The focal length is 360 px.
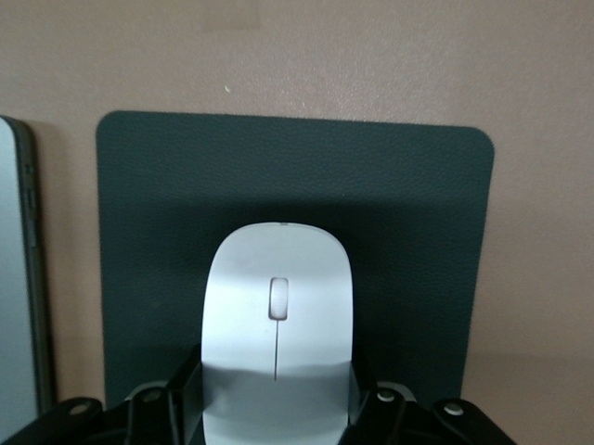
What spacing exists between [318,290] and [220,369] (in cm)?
4.7

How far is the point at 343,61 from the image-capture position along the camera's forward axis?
14.2 cm

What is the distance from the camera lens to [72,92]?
14.8cm

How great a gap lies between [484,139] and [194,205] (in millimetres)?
121

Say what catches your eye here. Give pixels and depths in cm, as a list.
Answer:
- mouse (277, 338): 13.2 cm

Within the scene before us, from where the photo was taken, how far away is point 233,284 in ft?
0.438

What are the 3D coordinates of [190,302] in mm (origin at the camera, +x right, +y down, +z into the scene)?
(-48, 34, 158)

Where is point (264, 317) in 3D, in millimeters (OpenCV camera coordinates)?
(-13, 34, 133)

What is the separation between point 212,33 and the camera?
0.142 metres

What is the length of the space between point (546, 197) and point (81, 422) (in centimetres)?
18.3

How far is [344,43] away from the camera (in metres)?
0.141

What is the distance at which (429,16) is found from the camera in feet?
0.453

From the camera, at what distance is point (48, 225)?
156 mm

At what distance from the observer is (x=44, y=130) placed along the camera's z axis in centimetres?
15.0

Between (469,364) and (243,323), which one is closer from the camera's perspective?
(243,323)

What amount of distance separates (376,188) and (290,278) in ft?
0.168

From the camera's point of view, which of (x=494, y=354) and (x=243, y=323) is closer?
(x=243, y=323)
